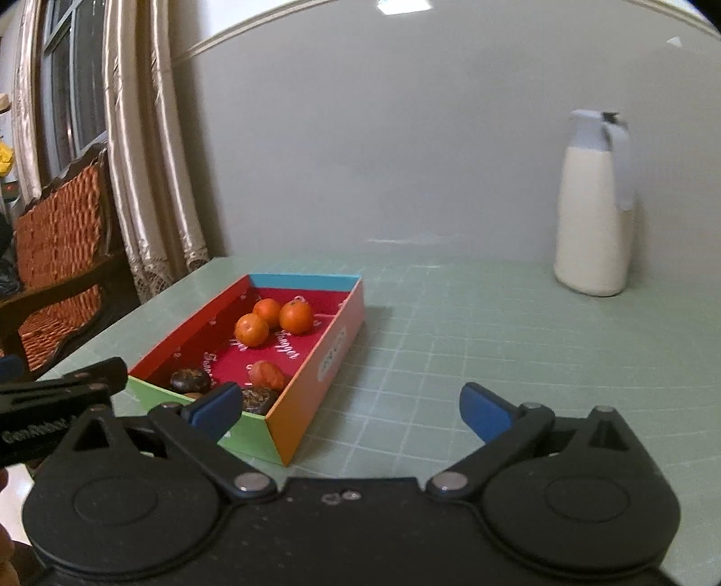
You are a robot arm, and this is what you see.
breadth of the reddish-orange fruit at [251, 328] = 0.04 m
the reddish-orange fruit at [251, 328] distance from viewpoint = 0.37 m
